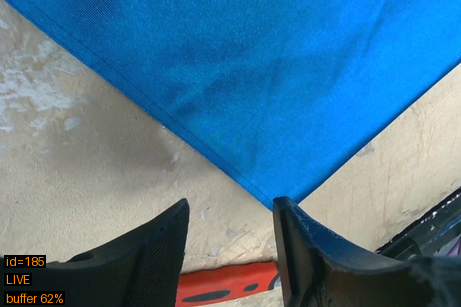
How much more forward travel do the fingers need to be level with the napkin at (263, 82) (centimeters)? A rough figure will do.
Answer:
5
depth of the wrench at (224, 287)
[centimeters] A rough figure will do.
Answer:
23
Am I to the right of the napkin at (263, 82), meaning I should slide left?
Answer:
nope
